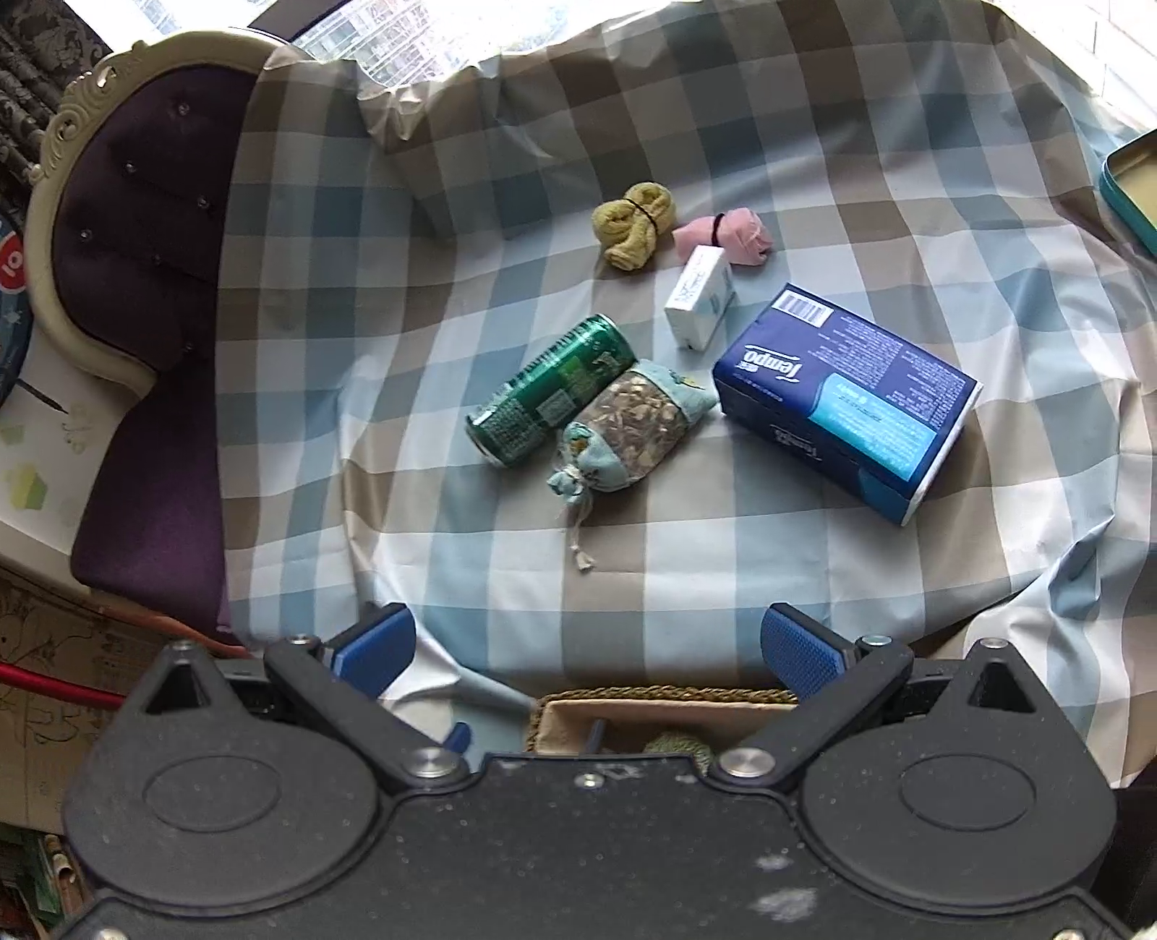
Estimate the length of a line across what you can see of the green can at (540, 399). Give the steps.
Physical span ≈ 13.9 cm
Opposite edges: (486, 446), (620, 331)
Span in the image = √((620 - 486)² + (446 - 331)²) = 177 px
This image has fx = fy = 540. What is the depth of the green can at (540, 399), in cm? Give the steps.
Depth = focal length × physical span / span in the image = 540 × 13.9 / 177 = 42.4 cm
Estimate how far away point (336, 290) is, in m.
0.587
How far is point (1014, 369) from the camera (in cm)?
31.6
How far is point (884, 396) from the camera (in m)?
0.300
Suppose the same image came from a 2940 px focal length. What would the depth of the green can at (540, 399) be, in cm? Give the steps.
Depth = focal length × physical span / span in the image = 2940 × 13.9 / 177 = 230.9 cm
